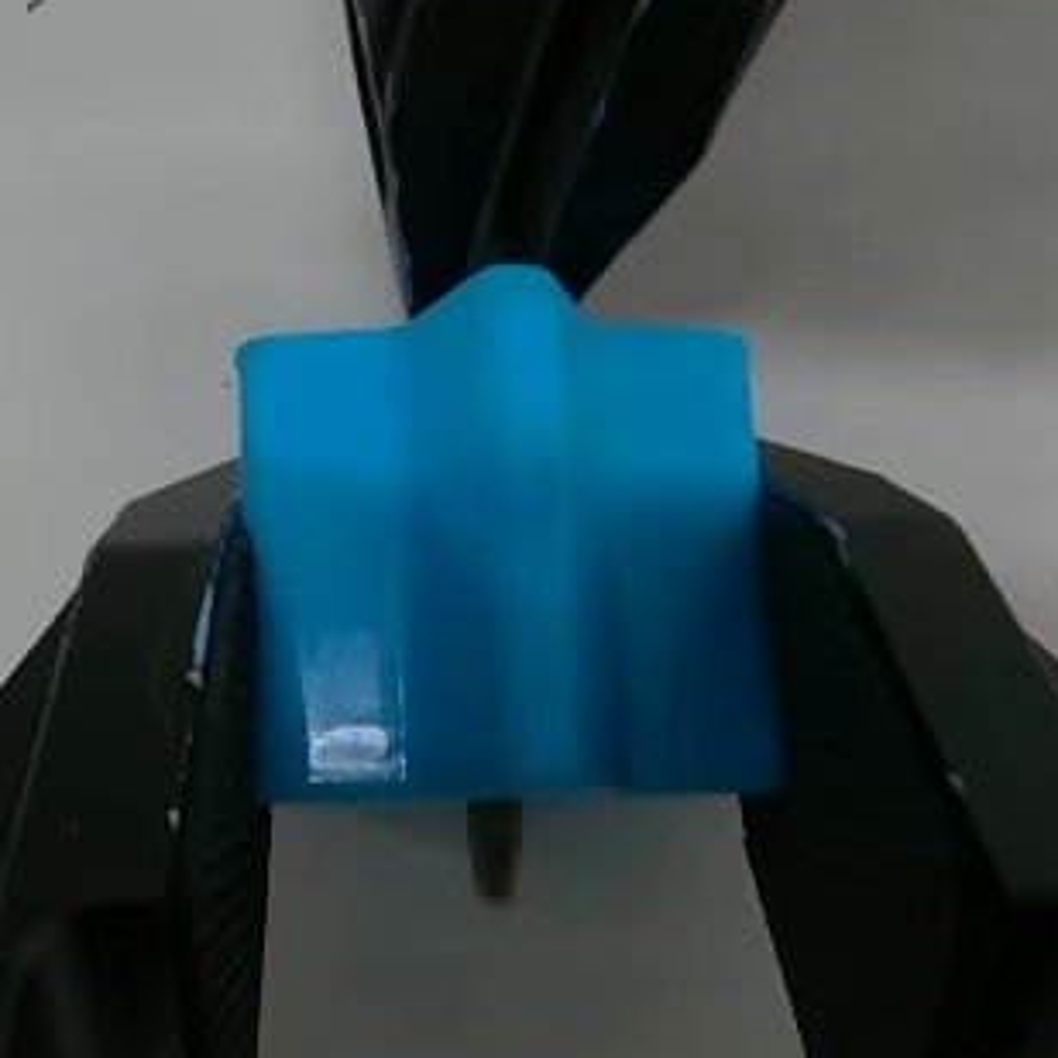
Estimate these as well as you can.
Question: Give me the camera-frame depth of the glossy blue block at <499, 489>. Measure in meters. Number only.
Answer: 0.08

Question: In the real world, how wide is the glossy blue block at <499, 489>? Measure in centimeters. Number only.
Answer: 3

